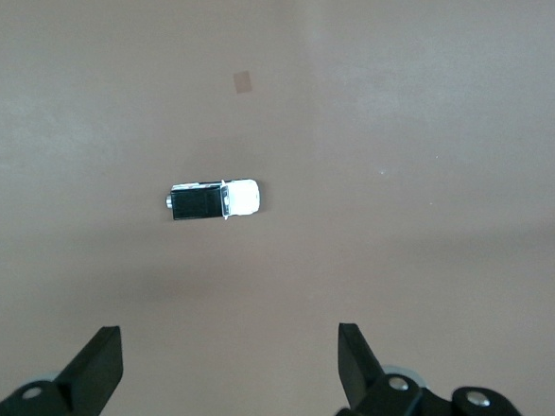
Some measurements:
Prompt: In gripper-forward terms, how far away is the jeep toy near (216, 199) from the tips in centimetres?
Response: Approximately 36.0 centimetres.

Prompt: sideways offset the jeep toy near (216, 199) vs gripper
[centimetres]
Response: 4.6 centimetres left.

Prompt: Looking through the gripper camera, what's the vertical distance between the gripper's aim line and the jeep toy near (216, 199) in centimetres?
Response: 2.1 centimetres up.

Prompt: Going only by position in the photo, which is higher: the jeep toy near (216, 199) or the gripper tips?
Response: The jeep toy near (216, 199).

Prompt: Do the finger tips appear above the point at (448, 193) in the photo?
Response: No.

